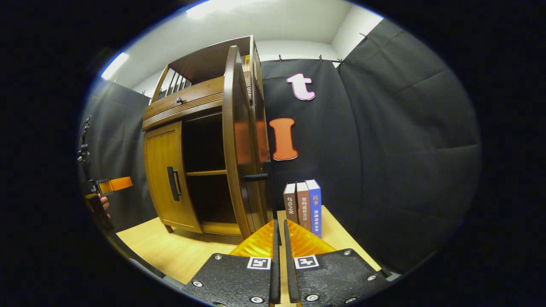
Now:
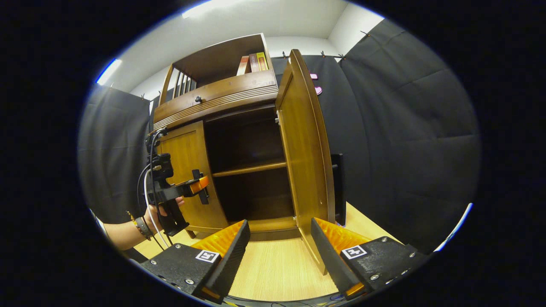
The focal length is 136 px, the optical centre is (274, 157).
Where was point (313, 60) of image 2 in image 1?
[309, 64]
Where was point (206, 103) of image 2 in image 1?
[186, 104]
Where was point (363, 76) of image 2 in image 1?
[360, 81]
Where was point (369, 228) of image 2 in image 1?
[344, 243]
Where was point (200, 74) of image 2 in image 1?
[196, 74]
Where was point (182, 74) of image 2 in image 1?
[177, 74]
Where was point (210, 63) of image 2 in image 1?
[204, 65]
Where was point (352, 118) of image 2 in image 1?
[345, 125]
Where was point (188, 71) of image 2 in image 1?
[184, 72]
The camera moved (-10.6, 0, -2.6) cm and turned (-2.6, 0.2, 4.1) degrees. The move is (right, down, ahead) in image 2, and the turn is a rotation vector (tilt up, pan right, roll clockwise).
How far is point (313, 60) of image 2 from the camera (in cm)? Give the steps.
Same point in image 1: (309, 64)
Lens distortion: too large to triangulate
Depth ≈ 89.4 cm
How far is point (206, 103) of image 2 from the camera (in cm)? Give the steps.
Same point in image 1: (186, 104)
Lens distortion: too large to triangulate
Depth ≈ 42.5 cm
